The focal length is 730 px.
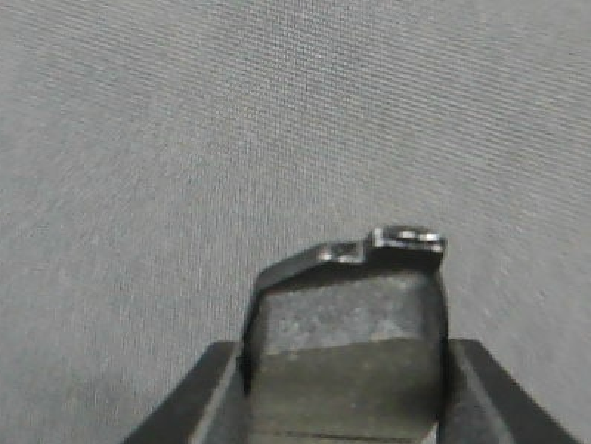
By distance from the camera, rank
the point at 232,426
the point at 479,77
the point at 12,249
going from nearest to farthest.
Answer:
1. the point at 232,426
2. the point at 479,77
3. the point at 12,249

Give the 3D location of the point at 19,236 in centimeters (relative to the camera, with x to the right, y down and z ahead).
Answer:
(-11.5, 0.6, 31.7)

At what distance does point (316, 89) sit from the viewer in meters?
0.302

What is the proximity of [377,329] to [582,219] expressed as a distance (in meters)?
0.192

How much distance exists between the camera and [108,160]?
0.315 m

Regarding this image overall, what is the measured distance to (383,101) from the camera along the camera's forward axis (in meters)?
0.296

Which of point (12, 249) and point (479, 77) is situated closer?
point (479, 77)

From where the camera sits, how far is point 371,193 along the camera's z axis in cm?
29.1

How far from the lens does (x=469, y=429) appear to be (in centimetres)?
10.3

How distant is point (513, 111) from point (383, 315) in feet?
0.650

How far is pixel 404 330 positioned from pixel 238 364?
0.027 meters

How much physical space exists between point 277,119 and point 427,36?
0.071m

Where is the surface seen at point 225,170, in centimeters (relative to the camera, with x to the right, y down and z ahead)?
(-2.9, -2.1, 30.4)

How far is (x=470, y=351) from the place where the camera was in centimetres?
11.5

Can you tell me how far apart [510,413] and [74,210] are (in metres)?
0.252

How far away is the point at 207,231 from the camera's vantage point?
302mm

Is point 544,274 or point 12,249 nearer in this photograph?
point 544,274

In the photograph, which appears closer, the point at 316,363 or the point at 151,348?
the point at 316,363

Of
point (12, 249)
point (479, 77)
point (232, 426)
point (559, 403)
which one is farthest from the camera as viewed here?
point (12, 249)

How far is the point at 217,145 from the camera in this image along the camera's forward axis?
0.306 metres

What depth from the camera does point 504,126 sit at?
28.6 cm

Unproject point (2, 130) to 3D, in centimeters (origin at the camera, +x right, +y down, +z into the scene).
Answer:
(-12.6, -3.9, 32.6)
